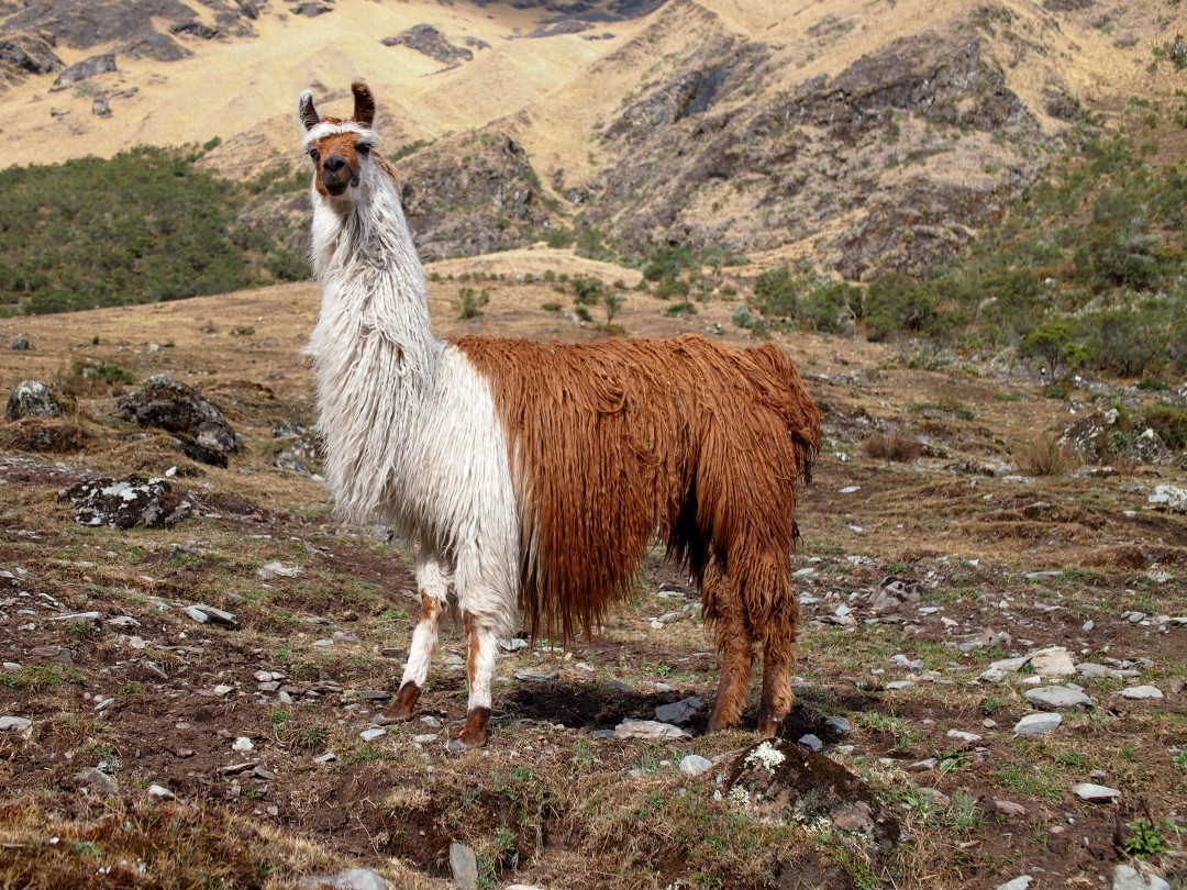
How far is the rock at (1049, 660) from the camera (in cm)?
594.1
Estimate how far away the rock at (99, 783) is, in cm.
377.7
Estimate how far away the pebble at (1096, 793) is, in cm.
402.0
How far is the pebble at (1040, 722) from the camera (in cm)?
486.7
